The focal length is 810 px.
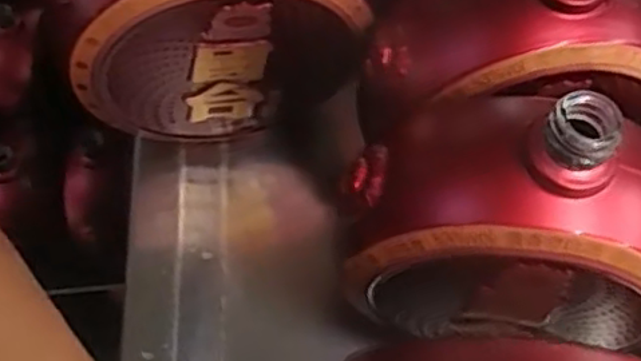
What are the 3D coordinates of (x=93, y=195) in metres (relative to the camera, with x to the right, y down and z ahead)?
(-0.198, 0.013, 0.716)

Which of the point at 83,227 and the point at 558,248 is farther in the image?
the point at 83,227

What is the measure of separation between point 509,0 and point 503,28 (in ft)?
0.039

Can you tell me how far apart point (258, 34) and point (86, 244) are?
0.435 metres

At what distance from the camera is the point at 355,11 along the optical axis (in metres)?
0.330

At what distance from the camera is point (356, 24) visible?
0.336 meters

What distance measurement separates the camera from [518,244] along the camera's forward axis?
0.842ft

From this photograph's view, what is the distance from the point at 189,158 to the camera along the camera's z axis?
1.347ft

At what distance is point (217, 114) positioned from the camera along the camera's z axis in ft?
1.239

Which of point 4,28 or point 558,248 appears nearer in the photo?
point 558,248

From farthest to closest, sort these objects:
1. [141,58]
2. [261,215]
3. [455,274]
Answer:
1. [261,215]
2. [141,58]
3. [455,274]

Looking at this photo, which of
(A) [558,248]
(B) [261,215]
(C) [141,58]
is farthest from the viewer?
(B) [261,215]

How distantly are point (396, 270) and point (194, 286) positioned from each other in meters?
0.127

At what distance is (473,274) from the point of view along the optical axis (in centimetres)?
27.8

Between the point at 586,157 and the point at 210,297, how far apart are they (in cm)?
19.6

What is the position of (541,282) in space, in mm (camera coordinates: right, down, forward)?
(77, 35, 277)

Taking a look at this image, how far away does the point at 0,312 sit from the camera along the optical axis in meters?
0.276

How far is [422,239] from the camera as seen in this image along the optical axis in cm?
26.8

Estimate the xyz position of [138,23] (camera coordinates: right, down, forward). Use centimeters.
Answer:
(-6.9, -6.0, 30.8)

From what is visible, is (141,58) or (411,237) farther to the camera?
(141,58)

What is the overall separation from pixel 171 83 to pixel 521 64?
14.8 cm

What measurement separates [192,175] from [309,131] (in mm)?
66

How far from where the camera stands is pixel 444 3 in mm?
315
